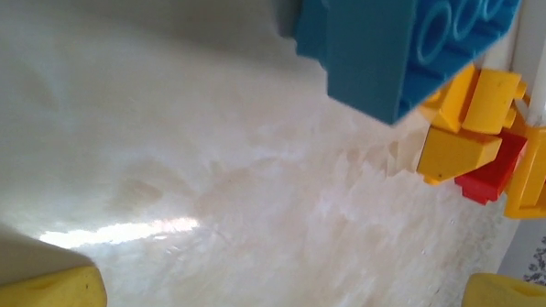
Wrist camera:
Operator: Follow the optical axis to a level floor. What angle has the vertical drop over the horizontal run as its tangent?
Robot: About 42 degrees.
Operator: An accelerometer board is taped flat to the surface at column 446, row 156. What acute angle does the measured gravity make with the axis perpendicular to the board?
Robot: About 88 degrees.
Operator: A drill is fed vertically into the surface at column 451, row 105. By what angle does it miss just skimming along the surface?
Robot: About 87 degrees.
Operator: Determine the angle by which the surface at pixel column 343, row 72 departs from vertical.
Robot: About 0 degrees.
